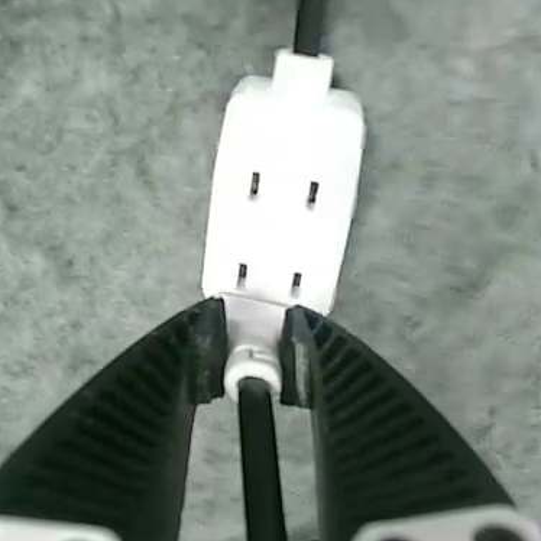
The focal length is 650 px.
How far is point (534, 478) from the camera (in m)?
0.201
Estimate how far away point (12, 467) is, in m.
0.082
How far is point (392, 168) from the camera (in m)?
0.151
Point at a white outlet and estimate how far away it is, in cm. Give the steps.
Location: (285, 197)
Edge pixels: (266, 299), (305, 55)
Size in pixels = √((305 - 266)² + (299 - 55)²) = 247 px
Real size ≈ 5.3 cm
Distance from the camera = focal length × real size / size in pixels = 650 × 5.3 / 247 = 13.9 cm
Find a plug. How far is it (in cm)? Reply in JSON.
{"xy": [255, 362], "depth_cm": 11.7}
